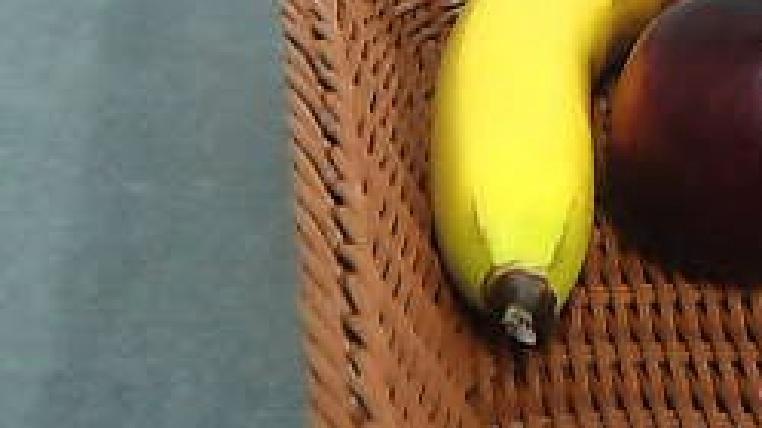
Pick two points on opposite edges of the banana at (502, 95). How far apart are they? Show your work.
Physical size ≈ 3.9 cm
Edge pixels: (438, 75), (590, 123)
Size in pixels = √((590 − 438)² + (123 − 75)²) = 159 px
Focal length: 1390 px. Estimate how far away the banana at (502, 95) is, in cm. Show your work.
Depth = focal length × physical size / size in pixels = 1390 × 3.9 / 159 = 34.1 cm
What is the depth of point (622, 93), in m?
0.325
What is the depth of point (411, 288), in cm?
27.0
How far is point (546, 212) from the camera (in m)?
0.287
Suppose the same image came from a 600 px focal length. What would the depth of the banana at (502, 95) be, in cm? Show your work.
Depth = focal length × physical size / size in pixels = 600 × 3.9 / 159 = 14.7 cm
